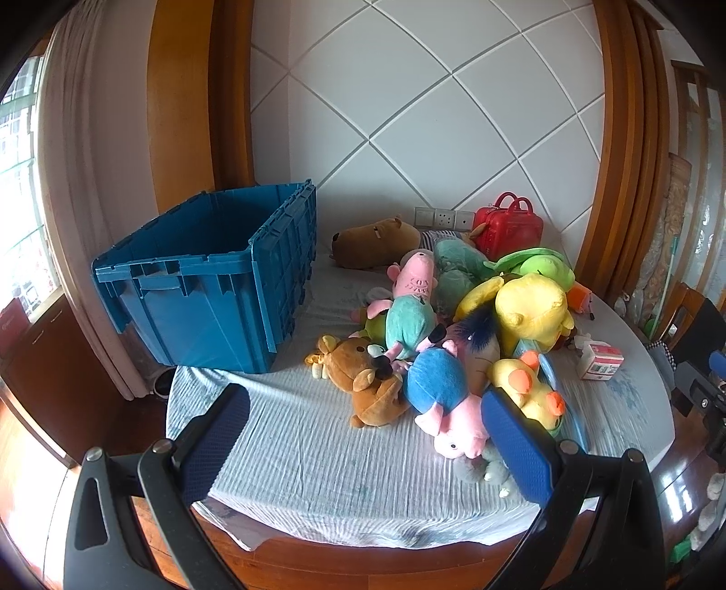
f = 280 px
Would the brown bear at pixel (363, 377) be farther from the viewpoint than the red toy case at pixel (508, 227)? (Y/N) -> N
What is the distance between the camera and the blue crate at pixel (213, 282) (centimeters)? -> 40.6
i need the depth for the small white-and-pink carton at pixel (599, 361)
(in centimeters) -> 48.3
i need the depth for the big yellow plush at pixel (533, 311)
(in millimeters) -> 446
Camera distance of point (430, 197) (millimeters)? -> 1006
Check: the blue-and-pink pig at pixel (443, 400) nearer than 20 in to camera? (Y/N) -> Y
